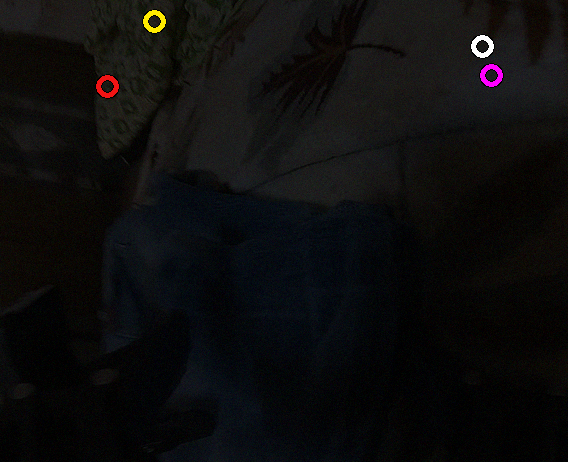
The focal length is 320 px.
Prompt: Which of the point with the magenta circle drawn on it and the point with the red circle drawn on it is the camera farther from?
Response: the point with the red circle drawn on it

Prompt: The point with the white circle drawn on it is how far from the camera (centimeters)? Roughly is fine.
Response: 9 cm

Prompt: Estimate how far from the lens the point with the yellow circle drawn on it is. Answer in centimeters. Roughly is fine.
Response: 35 cm

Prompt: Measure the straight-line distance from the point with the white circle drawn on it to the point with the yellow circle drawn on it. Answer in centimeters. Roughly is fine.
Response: 44 cm

